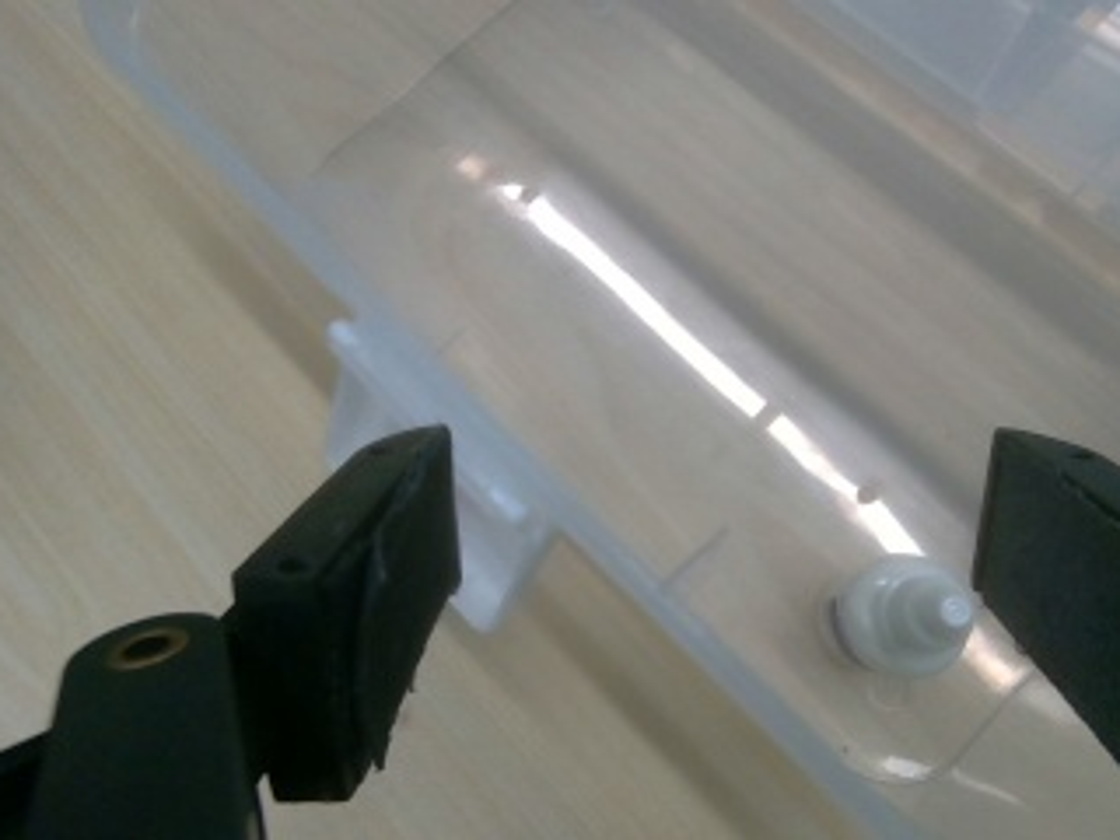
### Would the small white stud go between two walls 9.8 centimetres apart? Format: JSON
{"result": true}

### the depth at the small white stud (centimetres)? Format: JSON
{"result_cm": 23.9}

